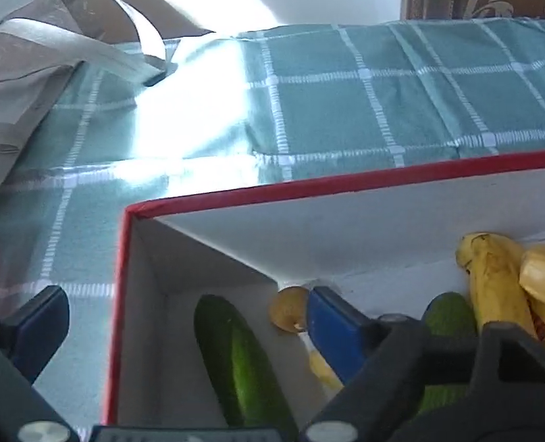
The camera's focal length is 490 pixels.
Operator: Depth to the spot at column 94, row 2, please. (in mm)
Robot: ~516 mm
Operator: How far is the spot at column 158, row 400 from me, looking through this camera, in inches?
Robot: ~10.6 in
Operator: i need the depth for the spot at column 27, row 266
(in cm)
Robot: ~33.0 cm
